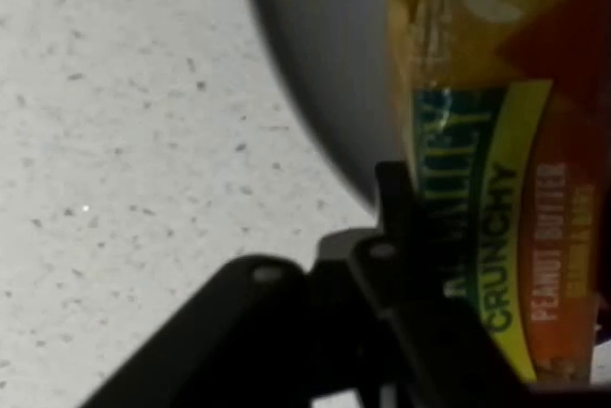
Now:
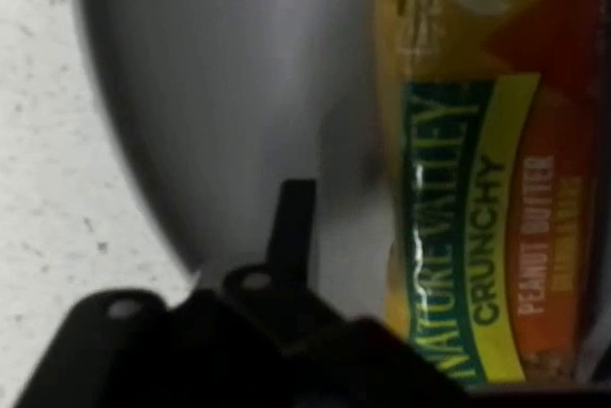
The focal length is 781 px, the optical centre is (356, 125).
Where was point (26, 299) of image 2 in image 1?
[127, 133]
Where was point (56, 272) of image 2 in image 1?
[157, 109]
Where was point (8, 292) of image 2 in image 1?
[111, 126]
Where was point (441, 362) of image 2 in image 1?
hidden
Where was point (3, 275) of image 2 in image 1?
[109, 110]
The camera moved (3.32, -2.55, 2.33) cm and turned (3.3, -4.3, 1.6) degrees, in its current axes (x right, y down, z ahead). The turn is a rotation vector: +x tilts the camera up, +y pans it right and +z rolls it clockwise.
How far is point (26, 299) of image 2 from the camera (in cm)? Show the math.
Match in image 1: (127, 133)
Lens distortion: small
Without the rotation = (127, 133) rotated by (-3.3, 4.3, -1.6) degrees = (190, 183)
Shift in x = 190 − 26 = 164 px
Pixels from centre = 190 − 356 = -166 px
Depth = (focal length × move right − pixels from centre × move ahead) ÷ shift = (781 × 3.32 − (-166) × 2.33) ÷ 164 = (2592.92 − (-386.78)) ÷ 164 = 2979.7 ÷ 164 = 18.2 cm
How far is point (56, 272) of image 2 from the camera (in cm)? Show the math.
Match in image 1: (157, 109)
Lens distortion: small
Without the rotation = (157, 109) rotated by (-3.3, 4.3, -1.6) degrees = (219, 159)
Shift in x = 219 − 56 = 163 px
Pixels from centre = 219 − 356 = -137 px
Depth = (focal length × move right − pixels from centre × move ahead) ÷ shift = (781 × 3.32 − (-137) × 2.33) ÷ 163 = (2592.92 − (-319.21)) ÷ 163 = 2912.13 ÷ 163 = 17.9 cm
